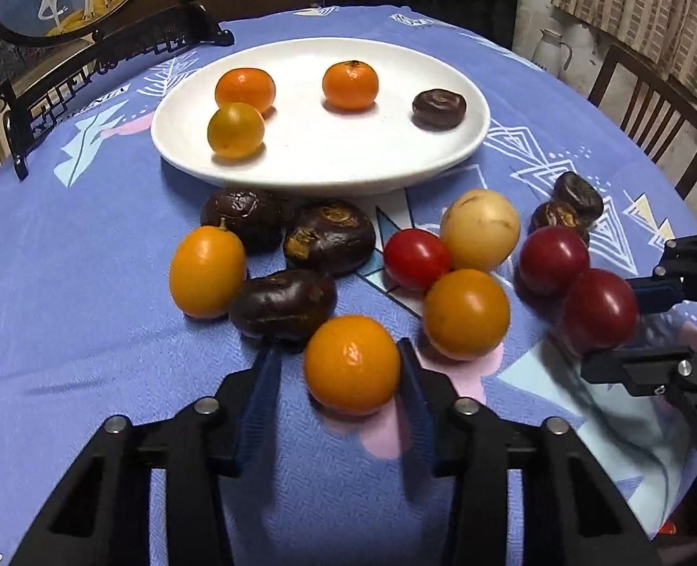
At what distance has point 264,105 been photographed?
197 mm

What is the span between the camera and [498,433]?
0.066 m

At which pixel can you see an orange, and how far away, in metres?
[352, 365], 0.097 metres

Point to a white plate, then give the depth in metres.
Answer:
(320, 163), 0.184 metres

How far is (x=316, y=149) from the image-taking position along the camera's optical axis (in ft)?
0.632

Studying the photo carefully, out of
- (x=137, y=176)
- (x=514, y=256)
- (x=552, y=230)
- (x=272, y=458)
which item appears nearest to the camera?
(x=272, y=458)

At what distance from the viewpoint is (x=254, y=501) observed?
0.095 meters

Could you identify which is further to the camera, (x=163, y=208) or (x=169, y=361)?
(x=163, y=208)

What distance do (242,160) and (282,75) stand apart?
0.145 meters

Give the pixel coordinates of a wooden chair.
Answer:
(647, 102)

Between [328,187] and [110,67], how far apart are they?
47.0 centimetres

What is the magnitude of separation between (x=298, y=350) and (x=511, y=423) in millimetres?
88

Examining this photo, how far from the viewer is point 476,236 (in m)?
0.125

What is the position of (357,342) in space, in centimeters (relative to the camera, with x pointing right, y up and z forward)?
(0.3, -1.9, 10.0)

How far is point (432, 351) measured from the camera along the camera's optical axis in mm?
131

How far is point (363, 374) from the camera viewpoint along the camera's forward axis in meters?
0.097

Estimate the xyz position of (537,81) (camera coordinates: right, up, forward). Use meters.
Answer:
(0.259, 0.267, 0.302)

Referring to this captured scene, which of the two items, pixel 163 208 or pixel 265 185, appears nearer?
pixel 265 185

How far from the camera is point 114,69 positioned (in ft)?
0.964

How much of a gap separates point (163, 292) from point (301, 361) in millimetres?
82
